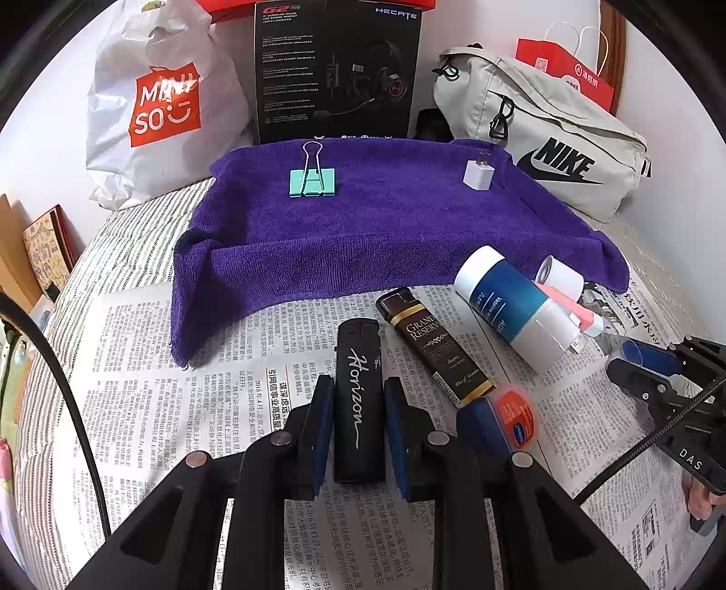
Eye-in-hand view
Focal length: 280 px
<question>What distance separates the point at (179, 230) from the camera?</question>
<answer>About 21.1 centimetres.</answer>
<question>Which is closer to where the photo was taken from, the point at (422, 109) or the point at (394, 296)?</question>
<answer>The point at (394, 296).</answer>
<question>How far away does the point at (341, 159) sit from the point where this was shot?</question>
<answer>About 27.6 centimetres.</answer>
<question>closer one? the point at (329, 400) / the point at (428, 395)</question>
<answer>The point at (329, 400).</answer>
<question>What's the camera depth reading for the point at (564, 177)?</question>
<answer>About 27.4 centimetres.</answer>
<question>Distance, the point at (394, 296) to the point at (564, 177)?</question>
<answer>About 34.7 centimetres.</answer>
